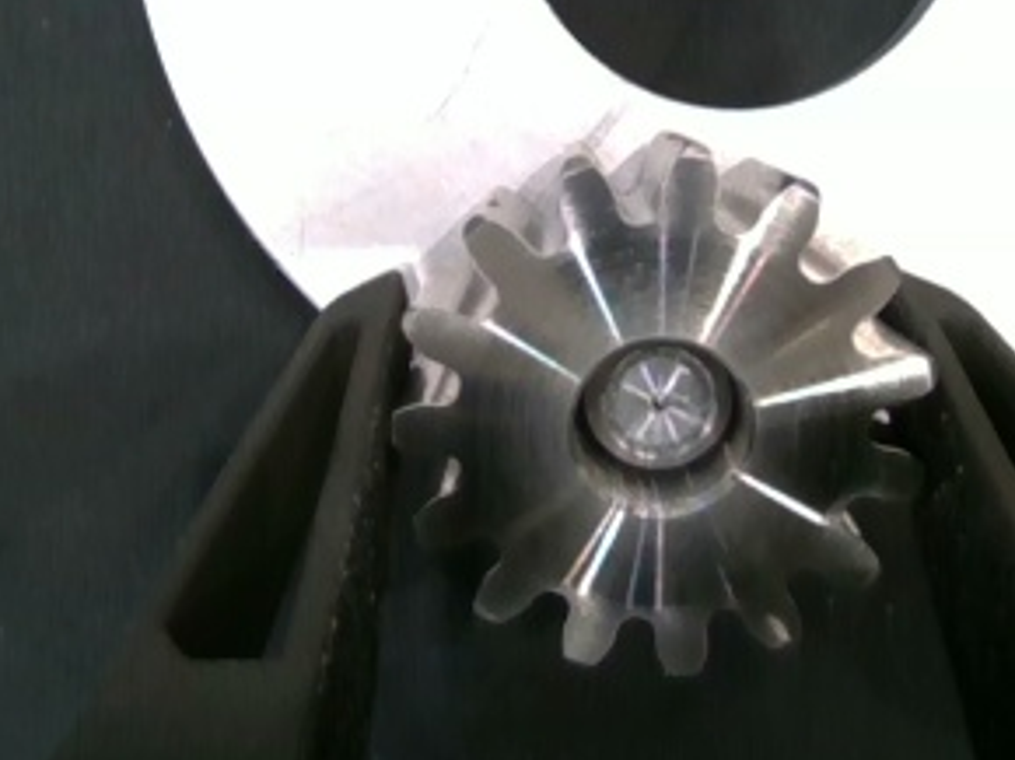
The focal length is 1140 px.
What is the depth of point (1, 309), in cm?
14.3
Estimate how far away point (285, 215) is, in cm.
13.4
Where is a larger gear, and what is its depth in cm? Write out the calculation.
Location: (663, 358)
Edge pixels: (411, 332), (909, 488)
Apparent size = √((909 − 411)² + (488 − 332)²) = 522 px
Real size ≈ 4.8 cm
Distance = focal length × real size / apparent size = 1140 × 4.8 / 522 = 10.5 cm
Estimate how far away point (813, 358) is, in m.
0.100
